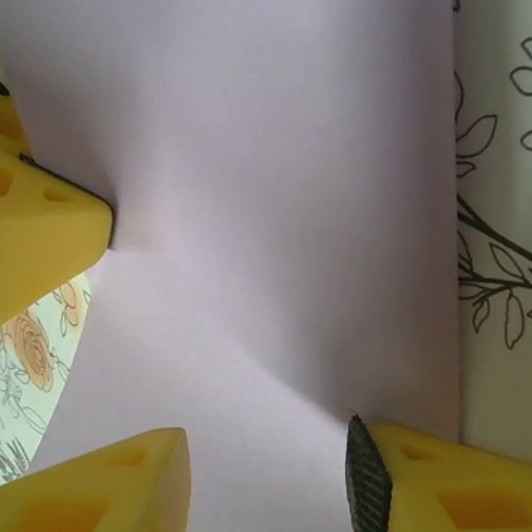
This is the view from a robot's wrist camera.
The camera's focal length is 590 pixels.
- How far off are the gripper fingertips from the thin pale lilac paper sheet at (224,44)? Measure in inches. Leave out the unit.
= 2.6
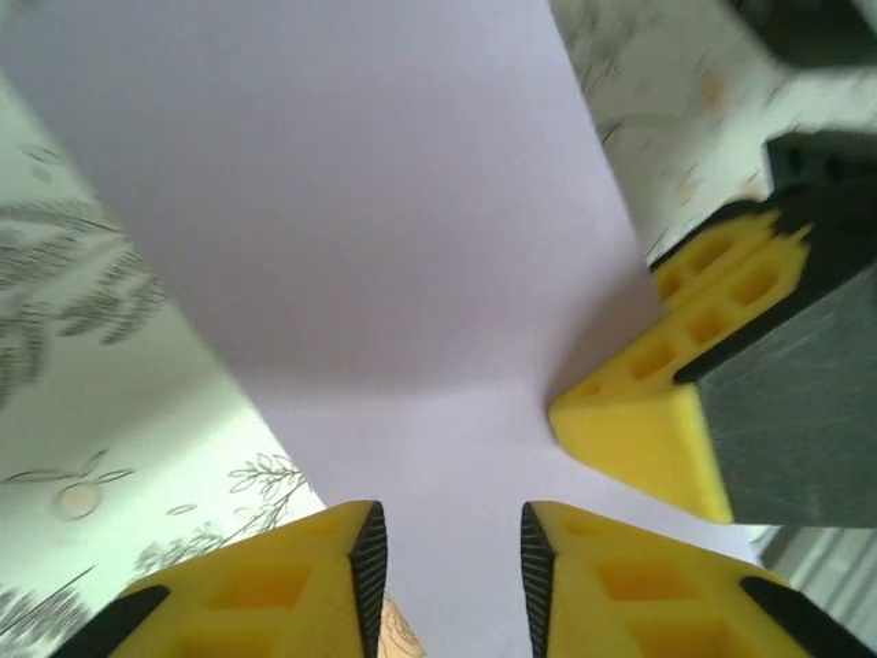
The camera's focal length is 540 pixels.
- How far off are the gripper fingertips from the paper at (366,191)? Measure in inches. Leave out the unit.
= 2.7
